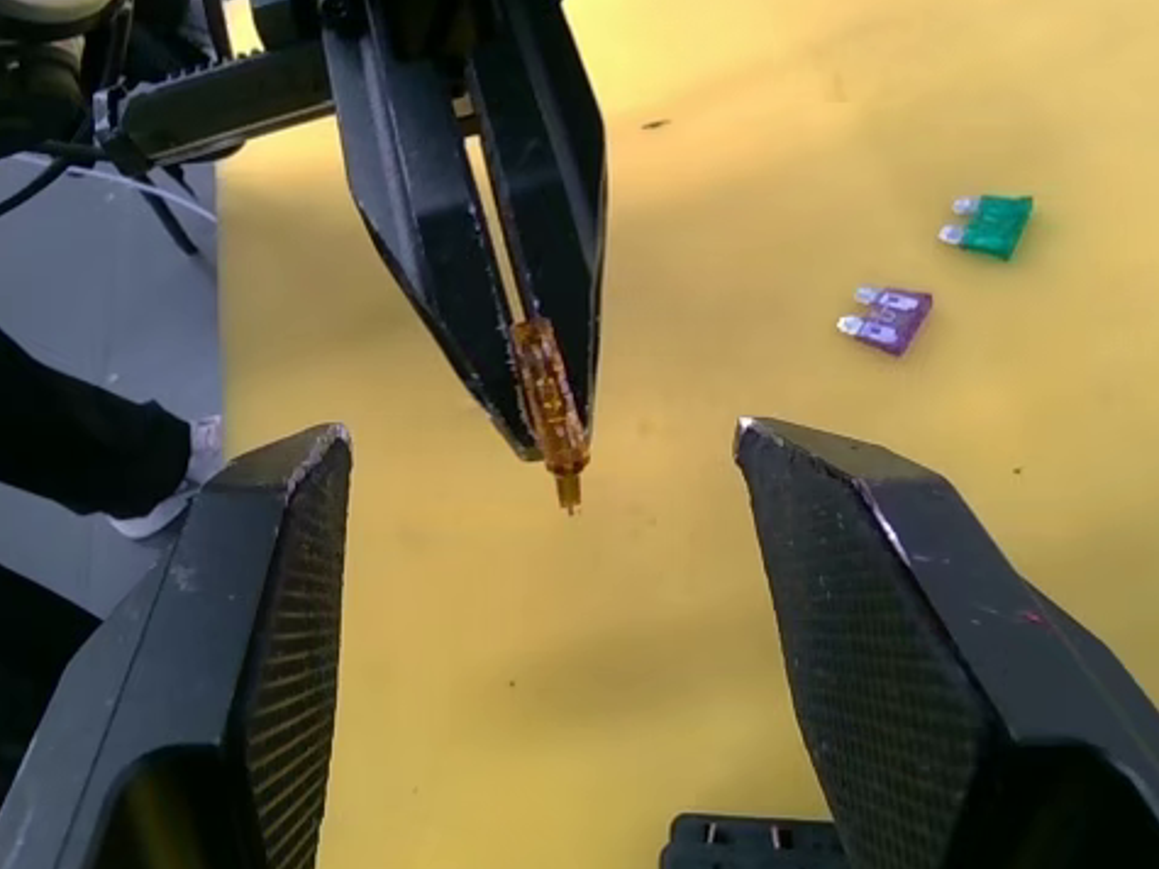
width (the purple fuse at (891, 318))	2 cm.
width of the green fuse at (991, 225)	2 cm.
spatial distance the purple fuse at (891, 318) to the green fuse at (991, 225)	4 cm.
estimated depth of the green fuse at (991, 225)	25 cm.
